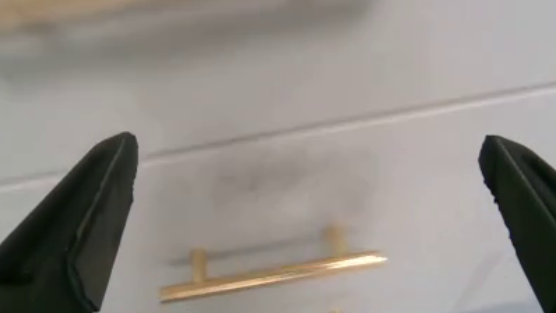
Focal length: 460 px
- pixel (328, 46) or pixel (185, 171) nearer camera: pixel (328, 46)
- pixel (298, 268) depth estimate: 35.6 centimetres
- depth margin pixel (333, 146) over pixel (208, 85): 4.7 centimetres
